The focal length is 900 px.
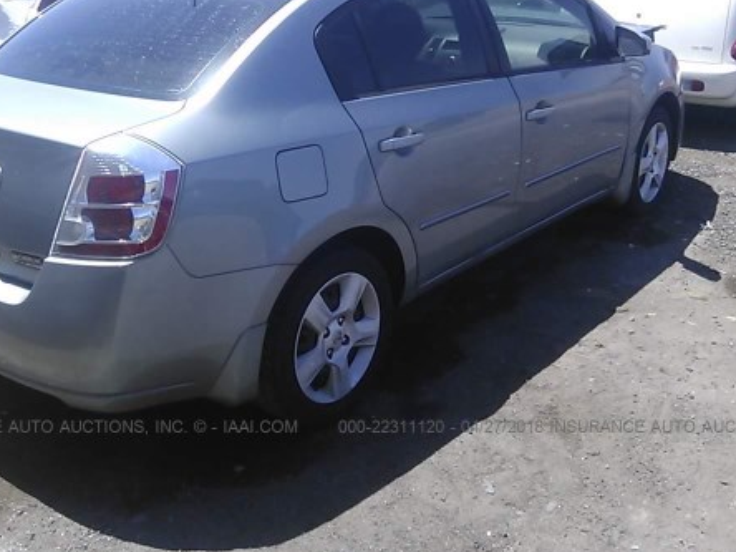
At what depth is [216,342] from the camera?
2.99 meters

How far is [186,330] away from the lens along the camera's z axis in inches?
114

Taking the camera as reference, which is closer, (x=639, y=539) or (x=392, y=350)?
(x=639, y=539)

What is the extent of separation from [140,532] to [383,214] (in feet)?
4.71

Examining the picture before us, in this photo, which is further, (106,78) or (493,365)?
(493,365)

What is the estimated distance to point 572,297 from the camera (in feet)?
15.3

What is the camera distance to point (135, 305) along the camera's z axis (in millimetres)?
2765

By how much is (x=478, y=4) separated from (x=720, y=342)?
1910 mm

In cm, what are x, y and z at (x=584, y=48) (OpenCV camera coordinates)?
(114, -120, 478)

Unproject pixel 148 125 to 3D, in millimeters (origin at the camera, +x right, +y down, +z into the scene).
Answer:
(-711, -488, 2873)

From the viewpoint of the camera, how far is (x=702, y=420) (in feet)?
11.9

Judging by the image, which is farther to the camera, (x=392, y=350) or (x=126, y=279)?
(x=392, y=350)

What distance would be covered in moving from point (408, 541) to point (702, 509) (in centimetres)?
101

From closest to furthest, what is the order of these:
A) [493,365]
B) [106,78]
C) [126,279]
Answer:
[126,279]
[106,78]
[493,365]

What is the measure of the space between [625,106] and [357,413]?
253 centimetres

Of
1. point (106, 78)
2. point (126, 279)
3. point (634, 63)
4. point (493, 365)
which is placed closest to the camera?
point (126, 279)

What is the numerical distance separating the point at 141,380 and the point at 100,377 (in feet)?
0.43

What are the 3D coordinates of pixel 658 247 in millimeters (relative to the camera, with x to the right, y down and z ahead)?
(1683, -166, 5308)

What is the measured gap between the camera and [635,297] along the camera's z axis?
15.4 ft

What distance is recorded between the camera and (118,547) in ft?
9.63

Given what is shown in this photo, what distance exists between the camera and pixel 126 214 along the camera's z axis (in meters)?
2.74

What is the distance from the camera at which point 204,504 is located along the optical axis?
3.13 metres

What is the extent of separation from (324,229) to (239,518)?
3.36ft
